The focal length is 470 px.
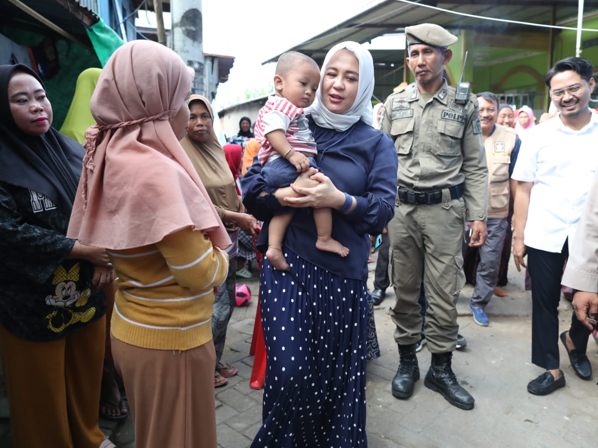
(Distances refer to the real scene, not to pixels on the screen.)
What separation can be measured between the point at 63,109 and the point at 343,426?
3842mm

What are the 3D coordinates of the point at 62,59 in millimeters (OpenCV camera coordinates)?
(-2262, -1570, 4482)

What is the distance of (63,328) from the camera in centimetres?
221

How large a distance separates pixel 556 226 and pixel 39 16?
4.01m

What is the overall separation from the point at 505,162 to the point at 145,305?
4260mm

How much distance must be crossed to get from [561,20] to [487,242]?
810 cm

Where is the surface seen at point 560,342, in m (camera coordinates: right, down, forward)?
(2.29, 1.04, 4.05)

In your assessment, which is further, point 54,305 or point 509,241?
point 509,241

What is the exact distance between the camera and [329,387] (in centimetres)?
219

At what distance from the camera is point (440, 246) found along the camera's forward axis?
10.1ft

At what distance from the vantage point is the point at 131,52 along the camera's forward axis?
63.5 inches

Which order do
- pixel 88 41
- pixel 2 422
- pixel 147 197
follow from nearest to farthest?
pixel 147 197 < pixel 2 422 < pixel 88 41

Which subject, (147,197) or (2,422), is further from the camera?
(2,422)

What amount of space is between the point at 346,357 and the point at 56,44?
4.09 metres

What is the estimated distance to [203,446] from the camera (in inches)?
68.6

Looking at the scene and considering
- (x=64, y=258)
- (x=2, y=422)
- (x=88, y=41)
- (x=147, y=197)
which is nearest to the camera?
(x=147, y=197)

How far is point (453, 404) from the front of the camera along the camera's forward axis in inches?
119

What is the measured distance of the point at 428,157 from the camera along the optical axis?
3.11m

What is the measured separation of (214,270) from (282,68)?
1.06m

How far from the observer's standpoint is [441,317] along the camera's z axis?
309cm

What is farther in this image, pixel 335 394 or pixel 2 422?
pixel 2 422

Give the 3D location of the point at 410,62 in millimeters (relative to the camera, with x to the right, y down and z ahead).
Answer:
(751, -1082, 3113)

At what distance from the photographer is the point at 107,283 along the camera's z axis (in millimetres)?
2206
